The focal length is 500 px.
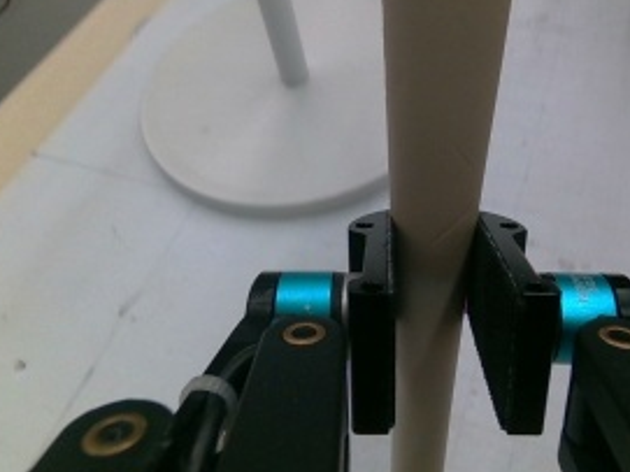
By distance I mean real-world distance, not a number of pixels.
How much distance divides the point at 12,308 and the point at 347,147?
0.201 metres

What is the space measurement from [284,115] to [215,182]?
0.206 feet

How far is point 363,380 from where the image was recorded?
8.0cm

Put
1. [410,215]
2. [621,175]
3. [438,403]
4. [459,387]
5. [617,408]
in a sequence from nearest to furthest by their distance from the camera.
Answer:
[617,408] → [410,215] → [438,403] → [459,387] → [621,175]

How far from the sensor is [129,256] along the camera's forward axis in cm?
29.7

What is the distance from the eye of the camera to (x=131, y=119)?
14.21 inches

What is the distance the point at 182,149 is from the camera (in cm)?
32.0

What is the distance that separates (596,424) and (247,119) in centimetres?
29.0

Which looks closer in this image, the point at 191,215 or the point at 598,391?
the point at 598,391

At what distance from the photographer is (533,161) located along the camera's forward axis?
0.280m

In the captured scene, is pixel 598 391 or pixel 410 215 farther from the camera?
pixel 410 215

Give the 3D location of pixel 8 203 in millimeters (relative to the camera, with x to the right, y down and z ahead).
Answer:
(-188, -20, 337)

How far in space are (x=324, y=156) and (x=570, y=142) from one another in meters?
0.147

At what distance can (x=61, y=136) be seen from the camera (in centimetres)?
36.4

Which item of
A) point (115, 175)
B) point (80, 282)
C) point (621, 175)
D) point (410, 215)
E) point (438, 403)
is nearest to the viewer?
point (410, 215)

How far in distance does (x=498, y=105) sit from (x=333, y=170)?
0.117 metres

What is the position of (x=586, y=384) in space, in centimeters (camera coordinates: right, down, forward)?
(3.6, 2.0, 6.3)

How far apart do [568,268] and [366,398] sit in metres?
0.201

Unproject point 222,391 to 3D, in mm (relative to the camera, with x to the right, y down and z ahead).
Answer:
(-12, 20, 68)

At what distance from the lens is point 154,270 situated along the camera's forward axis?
0.947 ft

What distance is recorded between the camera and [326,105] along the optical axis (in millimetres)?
319

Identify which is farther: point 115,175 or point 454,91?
point 115,175

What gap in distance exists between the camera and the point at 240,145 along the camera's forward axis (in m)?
0.314
